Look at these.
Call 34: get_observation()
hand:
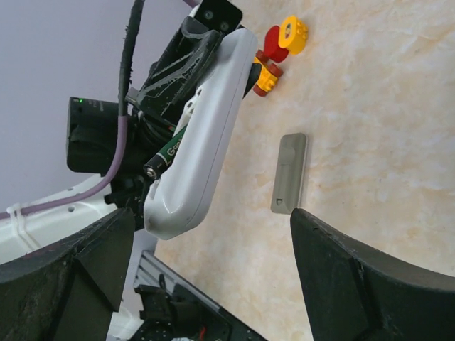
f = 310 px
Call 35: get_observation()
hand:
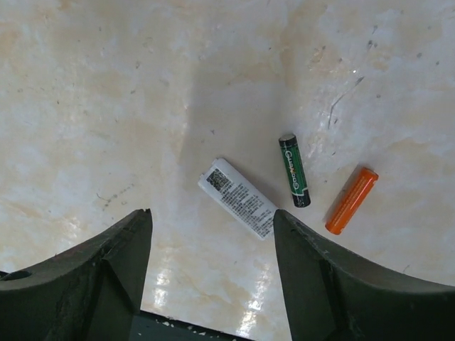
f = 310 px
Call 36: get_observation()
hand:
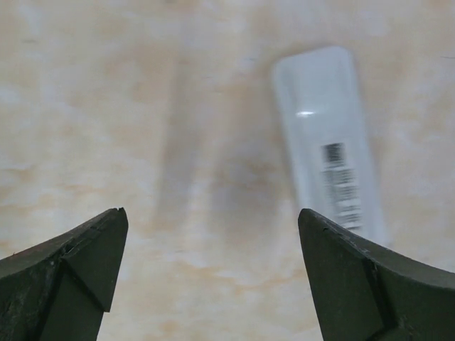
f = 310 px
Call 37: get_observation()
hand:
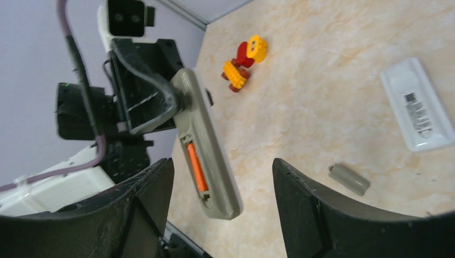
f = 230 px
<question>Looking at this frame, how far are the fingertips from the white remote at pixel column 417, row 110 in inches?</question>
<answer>11.5 in from the fingertips.</answer>
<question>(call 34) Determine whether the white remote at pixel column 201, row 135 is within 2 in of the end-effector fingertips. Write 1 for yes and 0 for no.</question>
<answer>1</answer>
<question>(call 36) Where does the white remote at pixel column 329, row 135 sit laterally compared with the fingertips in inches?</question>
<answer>3.1 in to the right or so.</answer>
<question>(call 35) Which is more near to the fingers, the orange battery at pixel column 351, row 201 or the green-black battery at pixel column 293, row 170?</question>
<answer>Closer one's the green-black battery.</answer>
